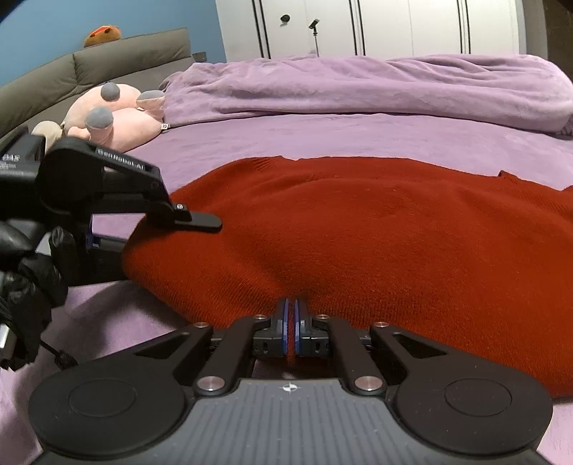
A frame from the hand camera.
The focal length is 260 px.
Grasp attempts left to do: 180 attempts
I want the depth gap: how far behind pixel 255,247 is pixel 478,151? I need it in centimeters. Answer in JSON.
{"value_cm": 15.8}
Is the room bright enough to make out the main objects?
Yes, the room is lit well enough to see the main objects clearly.
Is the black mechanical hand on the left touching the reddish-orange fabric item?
Yes, it is.
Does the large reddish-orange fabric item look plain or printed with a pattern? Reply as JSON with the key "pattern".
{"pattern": "plain"}
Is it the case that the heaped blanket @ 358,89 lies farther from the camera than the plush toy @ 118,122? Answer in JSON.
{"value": false}
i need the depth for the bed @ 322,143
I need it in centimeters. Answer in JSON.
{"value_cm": 41.3}
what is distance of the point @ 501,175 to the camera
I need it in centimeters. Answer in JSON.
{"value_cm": 23.7}
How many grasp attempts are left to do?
There are 180 attempts left to do.
